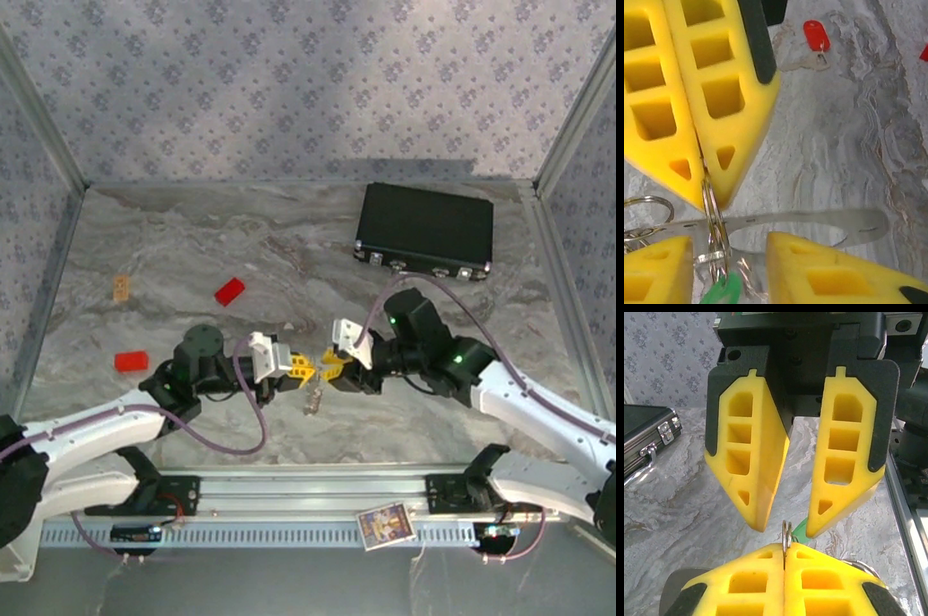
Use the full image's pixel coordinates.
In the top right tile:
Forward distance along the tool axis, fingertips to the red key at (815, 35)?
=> It's 31.4cm.
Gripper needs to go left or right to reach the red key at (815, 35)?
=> Right, I think.
